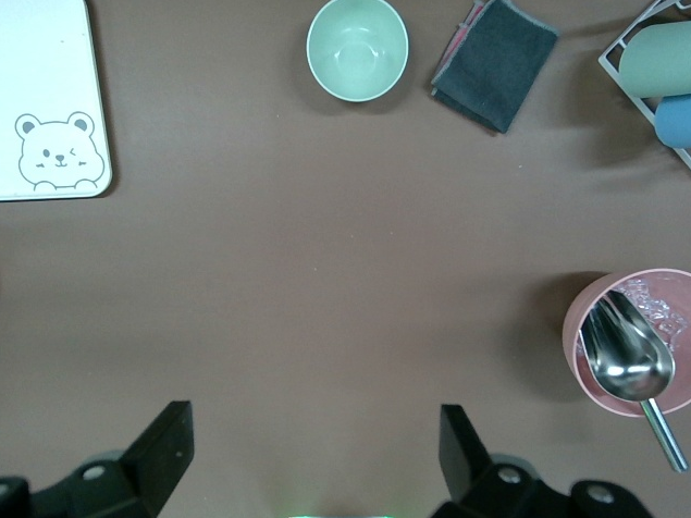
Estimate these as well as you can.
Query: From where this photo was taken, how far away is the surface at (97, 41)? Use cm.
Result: Around 54.3 cm.
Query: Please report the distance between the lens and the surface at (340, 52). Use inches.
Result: Estimated at 20.9 in.
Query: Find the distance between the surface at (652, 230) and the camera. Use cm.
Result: About 58.6 cm from the camera.
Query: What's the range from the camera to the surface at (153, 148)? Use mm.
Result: It's about 567 mm away.
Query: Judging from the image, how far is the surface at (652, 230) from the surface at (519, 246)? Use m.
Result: Approximately 0.189 m.
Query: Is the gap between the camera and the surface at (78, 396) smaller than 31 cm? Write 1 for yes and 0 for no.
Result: 0
